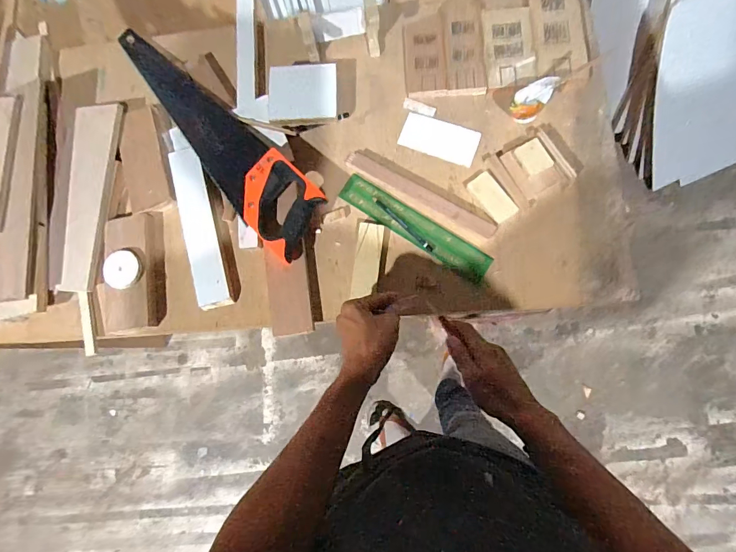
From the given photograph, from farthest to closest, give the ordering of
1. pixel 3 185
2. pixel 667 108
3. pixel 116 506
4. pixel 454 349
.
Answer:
pixel 116 506, pixel 667 108, pixel 3 185, pixel 454 349

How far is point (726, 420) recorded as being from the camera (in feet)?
3.894

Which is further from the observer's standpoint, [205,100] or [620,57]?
[620,57]

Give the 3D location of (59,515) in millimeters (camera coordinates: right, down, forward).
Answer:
(-1100, 853, 1428)

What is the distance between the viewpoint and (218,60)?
680 mm

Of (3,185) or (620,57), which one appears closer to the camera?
(3,185)

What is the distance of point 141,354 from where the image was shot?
1397 millimetres

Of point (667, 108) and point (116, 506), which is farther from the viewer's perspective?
point (116, 506)

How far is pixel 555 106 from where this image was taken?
613mm

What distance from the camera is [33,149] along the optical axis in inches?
24.62

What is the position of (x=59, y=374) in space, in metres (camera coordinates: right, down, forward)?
(-1.092, 0.348, 1.418)

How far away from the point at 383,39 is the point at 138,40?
426 millimetres

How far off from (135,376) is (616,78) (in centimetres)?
184.7

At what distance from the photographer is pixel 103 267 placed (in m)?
0.601

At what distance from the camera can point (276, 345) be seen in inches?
54.39

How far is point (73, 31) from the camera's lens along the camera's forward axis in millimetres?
1088

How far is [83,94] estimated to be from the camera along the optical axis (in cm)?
69.2

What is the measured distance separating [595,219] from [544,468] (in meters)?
0.374

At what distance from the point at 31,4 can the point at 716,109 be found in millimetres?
1904

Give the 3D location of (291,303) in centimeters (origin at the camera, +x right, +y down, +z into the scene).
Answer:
(-11.1, 4.1, 58.5)

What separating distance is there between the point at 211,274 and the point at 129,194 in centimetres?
19.3

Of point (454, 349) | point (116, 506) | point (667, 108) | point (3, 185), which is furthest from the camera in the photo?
point (116, 506)

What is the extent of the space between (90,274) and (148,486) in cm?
105.4
